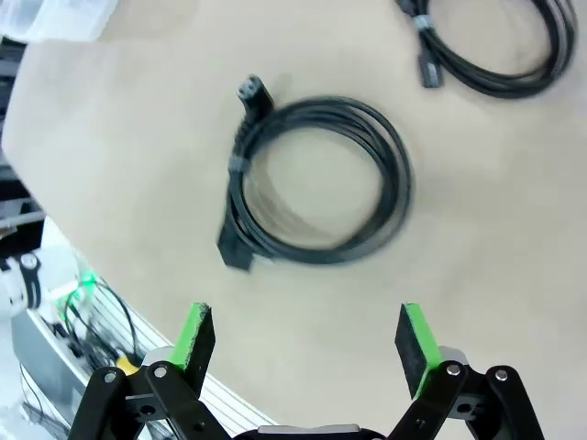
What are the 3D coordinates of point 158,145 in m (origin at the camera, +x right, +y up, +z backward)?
(-0.152, 0.090, -0.339)

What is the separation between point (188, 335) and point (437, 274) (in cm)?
22.2

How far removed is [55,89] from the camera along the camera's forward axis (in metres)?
0.399

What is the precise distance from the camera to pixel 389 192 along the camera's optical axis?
259mm

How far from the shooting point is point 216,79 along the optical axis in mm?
305

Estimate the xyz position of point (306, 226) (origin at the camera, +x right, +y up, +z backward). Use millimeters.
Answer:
(10, 0, -298)

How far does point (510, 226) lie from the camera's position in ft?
0.784

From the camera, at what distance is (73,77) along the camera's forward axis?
38.0 cm

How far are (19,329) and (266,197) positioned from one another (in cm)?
101.1

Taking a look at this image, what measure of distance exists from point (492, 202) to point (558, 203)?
2.54 inches

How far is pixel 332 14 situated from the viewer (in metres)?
0.258

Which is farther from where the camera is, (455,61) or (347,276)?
(347,276)

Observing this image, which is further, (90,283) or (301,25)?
(90,283)

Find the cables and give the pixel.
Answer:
[401, 188]

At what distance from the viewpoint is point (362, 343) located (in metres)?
0.298

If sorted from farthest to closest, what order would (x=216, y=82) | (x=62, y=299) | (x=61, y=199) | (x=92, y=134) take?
1. (x=62, y=299)
2. (x=61, y=199)
3. (x=92, y=134)
4. (x=216, y=82)

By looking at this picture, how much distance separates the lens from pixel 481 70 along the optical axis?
21.4 cm

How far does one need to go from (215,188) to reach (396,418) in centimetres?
30.5
